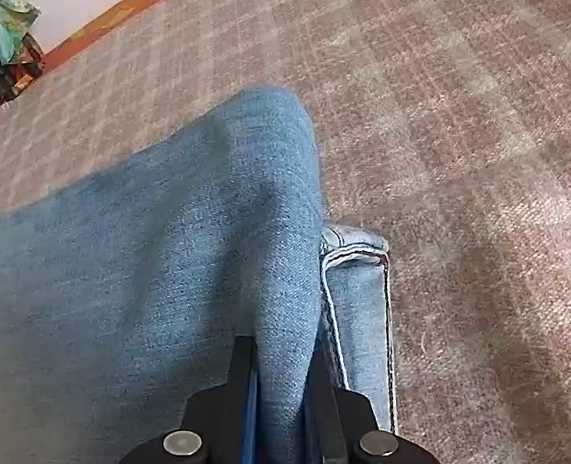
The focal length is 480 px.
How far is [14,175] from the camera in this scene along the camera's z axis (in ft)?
1.21

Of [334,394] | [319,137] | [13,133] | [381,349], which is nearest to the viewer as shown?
[334,394]

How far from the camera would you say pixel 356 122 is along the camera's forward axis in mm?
225

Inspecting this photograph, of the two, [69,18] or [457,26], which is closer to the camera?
[457,26]

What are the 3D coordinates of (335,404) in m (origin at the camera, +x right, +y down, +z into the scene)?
(0.010, 0.034, 0.091)

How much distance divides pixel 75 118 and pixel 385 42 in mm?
261

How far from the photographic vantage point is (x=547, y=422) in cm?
12.4

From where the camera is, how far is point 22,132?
414mm

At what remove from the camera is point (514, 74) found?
0.652 ft

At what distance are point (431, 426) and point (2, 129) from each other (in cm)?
50.3

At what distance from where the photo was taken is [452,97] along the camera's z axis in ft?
0.69

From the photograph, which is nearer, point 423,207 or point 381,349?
point 381,349

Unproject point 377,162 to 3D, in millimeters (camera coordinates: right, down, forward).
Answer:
(40, -30, 207)

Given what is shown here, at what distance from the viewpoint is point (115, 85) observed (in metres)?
0.36

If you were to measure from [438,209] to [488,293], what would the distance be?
41 millimetres

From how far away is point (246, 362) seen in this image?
0.10 metres

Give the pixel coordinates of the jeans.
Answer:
[125,292]

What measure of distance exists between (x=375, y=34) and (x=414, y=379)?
190mm
